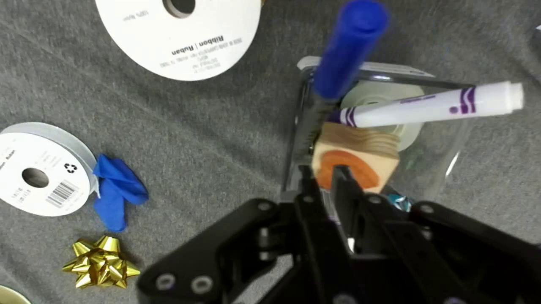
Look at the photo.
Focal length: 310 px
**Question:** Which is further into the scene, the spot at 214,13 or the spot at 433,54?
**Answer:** I'd go with the spot at 433,54.

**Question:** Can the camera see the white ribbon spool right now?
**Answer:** Yes.

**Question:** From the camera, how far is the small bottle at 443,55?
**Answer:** No small bottle in view, so I can't say.

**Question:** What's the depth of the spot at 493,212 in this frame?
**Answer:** About 323 millimeters.

